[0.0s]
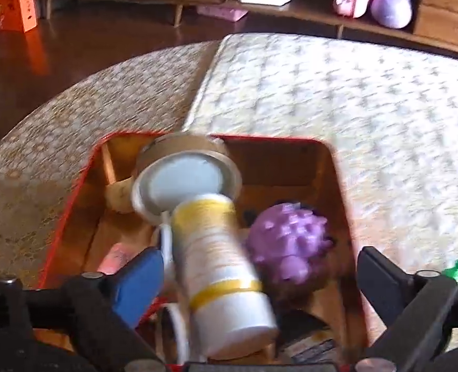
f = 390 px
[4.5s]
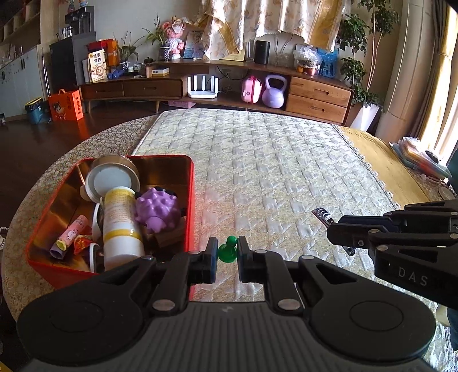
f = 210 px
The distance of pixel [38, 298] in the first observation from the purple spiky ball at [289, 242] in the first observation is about 16.0 cm.
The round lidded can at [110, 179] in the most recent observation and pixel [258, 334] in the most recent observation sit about 25.8 cm from each other.
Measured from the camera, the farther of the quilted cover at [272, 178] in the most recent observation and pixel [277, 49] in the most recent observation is pixel [277, 49] in the most recent observation.
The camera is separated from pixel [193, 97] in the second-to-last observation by 46.4 cm.
